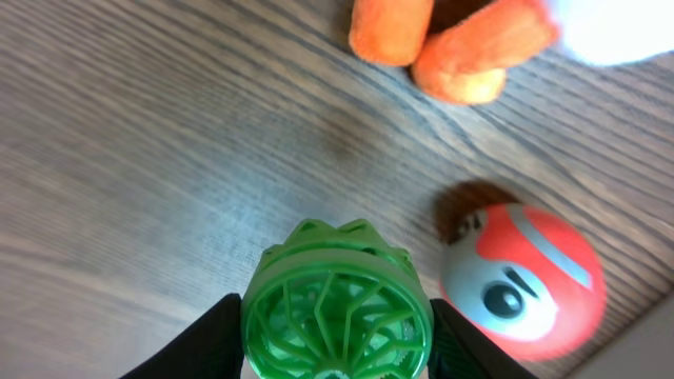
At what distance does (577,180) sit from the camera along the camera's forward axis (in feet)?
0.49

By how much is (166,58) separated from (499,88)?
0.407 ft

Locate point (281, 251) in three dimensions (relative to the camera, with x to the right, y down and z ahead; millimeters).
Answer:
(-16, 17, 95)

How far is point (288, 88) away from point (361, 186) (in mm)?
53

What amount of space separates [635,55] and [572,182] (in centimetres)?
8.0

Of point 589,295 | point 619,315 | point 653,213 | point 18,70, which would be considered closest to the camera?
point 589,295

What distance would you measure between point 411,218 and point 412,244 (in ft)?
0.05

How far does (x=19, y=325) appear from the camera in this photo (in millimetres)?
195

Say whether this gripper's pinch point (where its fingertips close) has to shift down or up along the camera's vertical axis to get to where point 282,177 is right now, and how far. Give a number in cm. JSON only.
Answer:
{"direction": "up", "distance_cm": 4.0}

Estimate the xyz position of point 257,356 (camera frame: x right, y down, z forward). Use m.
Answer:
(-0.020, 0.042, 0.086)

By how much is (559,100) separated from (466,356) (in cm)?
11.7

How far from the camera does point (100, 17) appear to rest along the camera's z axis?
0.417 ft

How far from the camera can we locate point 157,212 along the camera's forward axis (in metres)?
0.16

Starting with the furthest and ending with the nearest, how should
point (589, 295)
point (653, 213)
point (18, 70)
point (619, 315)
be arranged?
point (619, 315)
point (653, 213)
point (18, 70)
point (589, 295)

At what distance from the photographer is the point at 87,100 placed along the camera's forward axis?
0.14 m

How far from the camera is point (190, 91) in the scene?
0.14m

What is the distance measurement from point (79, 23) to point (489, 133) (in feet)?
0.55

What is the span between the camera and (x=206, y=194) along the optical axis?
0.16 m

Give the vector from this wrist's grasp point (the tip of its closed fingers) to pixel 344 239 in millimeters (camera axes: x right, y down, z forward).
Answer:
(3, -20, 0)

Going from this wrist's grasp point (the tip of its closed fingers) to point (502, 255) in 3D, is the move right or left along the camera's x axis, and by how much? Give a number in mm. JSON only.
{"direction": "right", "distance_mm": 57}

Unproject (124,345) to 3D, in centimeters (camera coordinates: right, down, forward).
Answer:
(-12.7, 9.2, 20.1)

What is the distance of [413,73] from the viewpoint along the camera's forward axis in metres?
0.12

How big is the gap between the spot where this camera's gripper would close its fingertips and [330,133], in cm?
7.6

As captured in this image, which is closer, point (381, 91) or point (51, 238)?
point (381, 91)

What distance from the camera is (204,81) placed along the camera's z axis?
136 mm

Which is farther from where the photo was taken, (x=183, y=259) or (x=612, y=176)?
(x=183, y=259)
